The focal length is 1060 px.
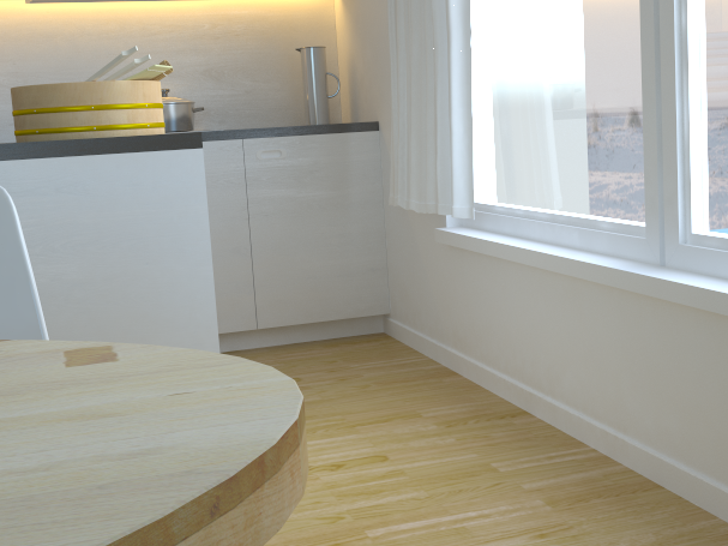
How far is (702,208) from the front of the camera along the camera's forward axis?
2.54 m

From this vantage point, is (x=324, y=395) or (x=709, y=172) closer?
(x=709, y=172)

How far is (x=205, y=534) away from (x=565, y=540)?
5.97ft

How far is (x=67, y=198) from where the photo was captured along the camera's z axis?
8.36ft

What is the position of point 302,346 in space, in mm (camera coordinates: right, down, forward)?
(-265, 319, 4642)

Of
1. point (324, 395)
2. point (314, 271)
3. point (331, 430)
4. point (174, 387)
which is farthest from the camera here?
point (314, 271)

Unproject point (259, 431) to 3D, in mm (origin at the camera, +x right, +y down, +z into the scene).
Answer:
(-78, 119, 802)

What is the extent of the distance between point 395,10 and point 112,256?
191cm

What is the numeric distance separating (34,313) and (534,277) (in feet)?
6.21

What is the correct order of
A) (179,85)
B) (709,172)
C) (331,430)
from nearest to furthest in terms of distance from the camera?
(709,172) → (331,430) → (179,85)

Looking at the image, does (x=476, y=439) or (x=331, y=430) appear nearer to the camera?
(x=476, y=439)

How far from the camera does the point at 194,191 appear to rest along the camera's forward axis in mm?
2632

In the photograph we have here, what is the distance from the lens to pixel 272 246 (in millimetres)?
4544

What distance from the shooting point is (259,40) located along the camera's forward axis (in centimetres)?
501

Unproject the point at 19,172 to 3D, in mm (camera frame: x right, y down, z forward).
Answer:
(-802, -235, 2510)

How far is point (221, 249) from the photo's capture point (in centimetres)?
448

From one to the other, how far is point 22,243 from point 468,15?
7.02 feet

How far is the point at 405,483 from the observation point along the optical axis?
2.81 m

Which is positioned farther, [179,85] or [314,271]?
[179,85]

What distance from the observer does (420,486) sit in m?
2.78

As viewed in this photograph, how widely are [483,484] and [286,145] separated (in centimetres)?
216

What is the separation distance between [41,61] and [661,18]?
3084mm

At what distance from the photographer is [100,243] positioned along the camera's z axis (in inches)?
102
